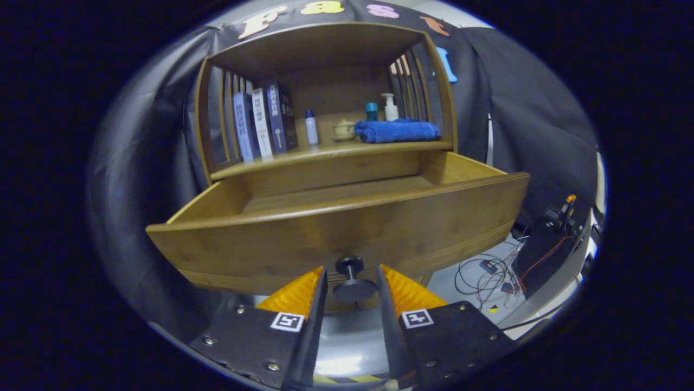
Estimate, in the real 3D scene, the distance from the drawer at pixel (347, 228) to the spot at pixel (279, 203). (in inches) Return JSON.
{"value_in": 12}
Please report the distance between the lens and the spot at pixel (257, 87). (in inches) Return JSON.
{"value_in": 19}
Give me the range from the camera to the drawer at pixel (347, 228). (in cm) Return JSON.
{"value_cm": 14}
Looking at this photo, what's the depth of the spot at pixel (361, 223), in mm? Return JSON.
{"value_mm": 140}
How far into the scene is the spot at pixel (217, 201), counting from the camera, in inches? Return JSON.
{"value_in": 11}
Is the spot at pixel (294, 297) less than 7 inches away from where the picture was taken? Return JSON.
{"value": true}
